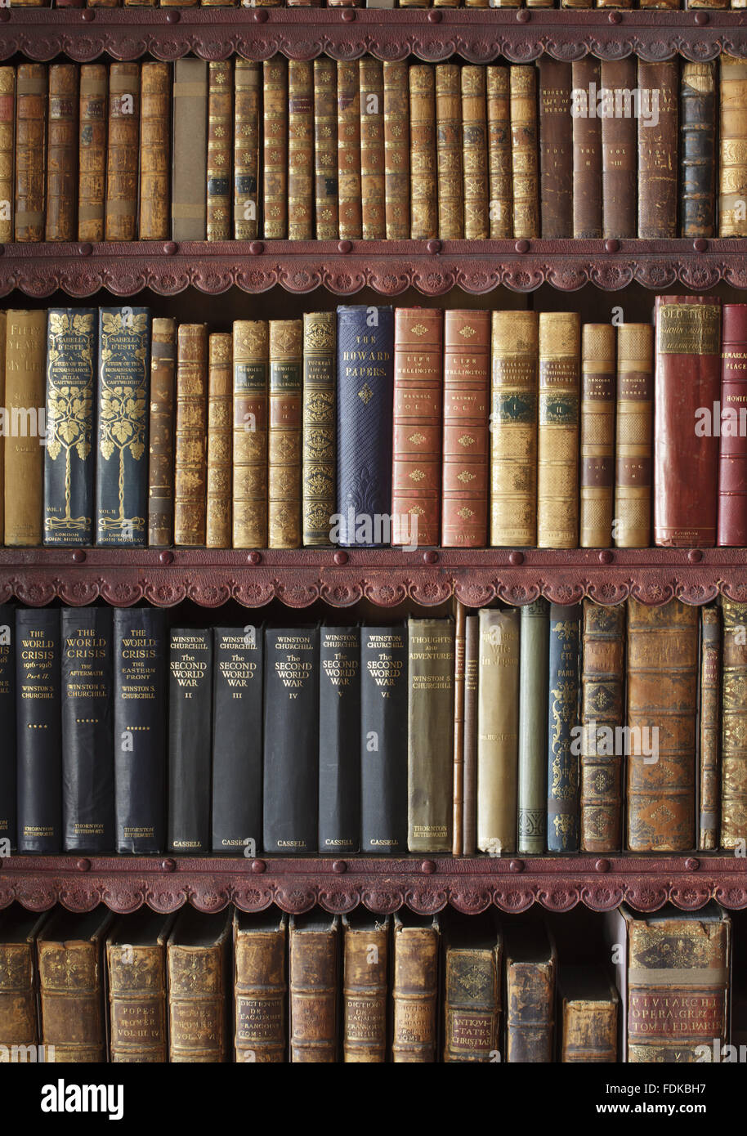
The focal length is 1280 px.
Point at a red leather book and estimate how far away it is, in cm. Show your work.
Pixel: (683, 420)
Opposite edges: (683, 545), (688, 296)
Size in the image = sqrt((688 - 683)**2 + (545 - 296)**2) = 249 px
Real size ~ 24.4 cm
Distance = focal length * real size / size in the image = 1280 * 24.4 / 249 = 125.4 cm
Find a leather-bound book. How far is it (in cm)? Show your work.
Pixel: (601, 725)
Opposite edges: (600, 850), (604, 606)
Size in the image = sqrt((604 - 600)**2 + (850 - 606)**2) = 244 px
Real size ~ 24.1 cm
Distance = focal length * real size / size in the image = 1280 * 24.1 / 244 = 126.4 cm
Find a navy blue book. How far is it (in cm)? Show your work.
Pixel: (364, 426)
Opposite edges: (361, 547), (365, 308)
Size in the image = sqrt((365 - 361)**2 + (547 - 308)**2) = 239 px
Real size ~ 23.5 cm
Distance = focal length * real size / size in the image = 1280 * 23.5 / 239 = 125.9 cm
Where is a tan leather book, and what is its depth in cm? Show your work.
Pixel: (513, 427)
Opposite edges: (513, 543), (516, 311)
Size in the image = sqrt((516 - 513)**2 + (543 - 311)**2) = 232 px
Real size ~ 22.7 cm
Distance = focal length * real size / size in the image = 1280 * 22.7 / 232 = 125.2 cm
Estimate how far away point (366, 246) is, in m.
1.254
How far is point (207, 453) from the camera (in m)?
1.271
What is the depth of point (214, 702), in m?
1.288
